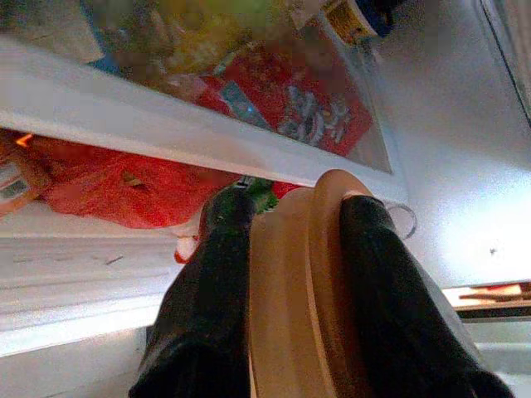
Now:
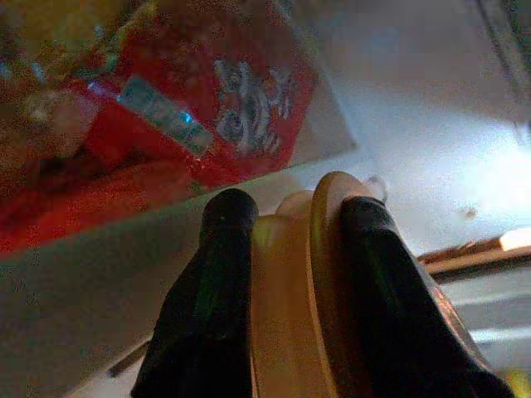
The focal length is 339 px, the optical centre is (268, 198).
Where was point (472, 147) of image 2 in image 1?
[495, 188]
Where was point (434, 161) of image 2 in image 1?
[460, 197]
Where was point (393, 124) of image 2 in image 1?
[427, 162]
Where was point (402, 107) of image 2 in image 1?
[436, 148]
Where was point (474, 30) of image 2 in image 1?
[502, 91]
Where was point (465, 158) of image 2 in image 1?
[488, 198]
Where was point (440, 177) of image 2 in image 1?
[464, 212]
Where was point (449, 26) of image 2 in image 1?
[482, 87]
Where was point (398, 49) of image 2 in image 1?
[438, 102]
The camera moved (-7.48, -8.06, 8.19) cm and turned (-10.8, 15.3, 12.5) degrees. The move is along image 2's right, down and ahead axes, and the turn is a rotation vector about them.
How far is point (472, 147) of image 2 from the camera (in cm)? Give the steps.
Same point in image 1: (495, 188)
Lens distortion: small
Corrected for the turn = (495, 188) rotated by (10.8, -15.3, -12.5) degrees = (374, 93)
Parallax in x = 374 − 472 = -98 px
Pixels from centre = 374 − 268 = 106 px
Depth = (focal length × move right − pixels from centre × move ahead) ÷ parallax = (339 × (-7.48) − 106 × 8.19) ÷ (-98) = (-2535.72 − 868.14) ÷ (-98) = -3403.86 ÷ (-98) = 34.7 cm
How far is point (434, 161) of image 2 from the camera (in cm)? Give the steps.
Same point in image 1: (460, 197)
Lens distortion: small
Corrected for the turn = (460, 197) rotated by (10.8, -15.3, -12.5) degrees = (347, 106)
Parallax in x = 347 − 434 = -87 px
Pixels from centre = 347 − 268 = 79 px
Depth = (focal length × move right − pixels from centre × move ahead) ÷ parallax = (339 × (-7.48) − 79 × 8.19) ÷ (-87) = (-2535.72 − 647.01) ÷ (-87) = -3182.73 ÷ (-87) = 36.6 cm
